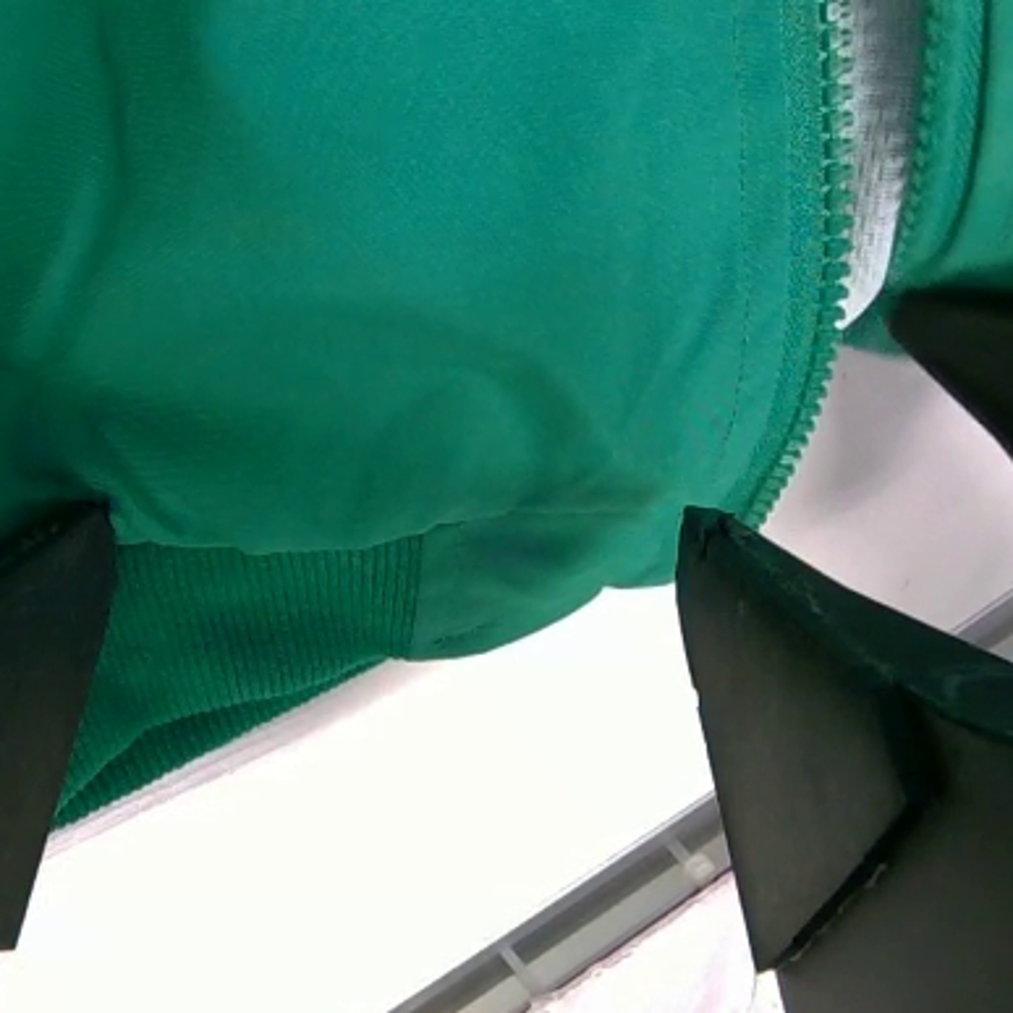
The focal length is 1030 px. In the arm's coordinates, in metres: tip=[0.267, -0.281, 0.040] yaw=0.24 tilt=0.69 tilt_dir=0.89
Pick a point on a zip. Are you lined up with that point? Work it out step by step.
Zip: at (817, 168)
Spot straight below the gripper: (388, 528)
Gap right in the picture ~ 0.054 m
Gap up in the picture ~ 0.050 m
Picture right, in the arm's axes = (cos(yaw), sin(yaw)) = (cos(0.24), sin(0.24)) = (0.971, 0.238)
Picture up, in the arm's axes = (-sin(yaw), cos(yaw)) = (-0.238, 0.971)
Move = gap right * picture right + gap up * picture up = 0.054 * (0.971, 0.238) + 0.050 * (-0.238, 0.971) = (0.041, 0.061) m
New position = tip + move = (0.267, -0.281) + (0.041, 0.061) = (0.308, -0.220) m
Length of the move = sqrt(0.041**2 + 0.061**2) = 0.073 m
Lined up (within 0.02 m)? 0.073 >= 0.02, so no
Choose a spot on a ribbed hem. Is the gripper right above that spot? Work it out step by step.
Ribbed hem: at (265, 624)
Spot straight below the gripper: (388, 528)
Gap right in the picture ~ -0.017 m
Gap up in the picture ~ -0.015 m
Picture right, in the arm's axes = (cos(yaw), sin(yaw)) = (cos(0.24), sin(0.24)) = (0.971, 0.238)
Picture up, in the arm's axes = (-sin(yaw), cos(yaw)) = (-0.238, 0.971)
Move = gap right * picture right + gap up * picture up = -0.017 * (0.971, 0.238) + (-0.015) * (-0.238, 0.971) = (-0.013, -0.019) m
New position = tip + move = (0.267, -0.281) + (-0.013, -0.019) = (0.254, -0.300) m
Length of the move = sqrt((-0.013)**2 + (-0.019)**2) = 0.023 m
Lined up (within 0.02 m)? 0.023 >= 0.02, so no
